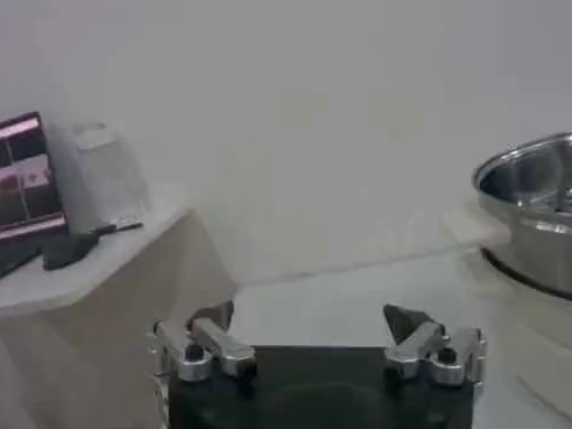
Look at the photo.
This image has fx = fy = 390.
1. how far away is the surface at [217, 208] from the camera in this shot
80.1cm
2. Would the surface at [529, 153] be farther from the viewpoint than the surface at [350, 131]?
no
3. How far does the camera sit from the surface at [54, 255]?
61.0cm
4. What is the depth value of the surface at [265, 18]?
66.8cm
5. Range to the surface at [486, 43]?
61.3cm
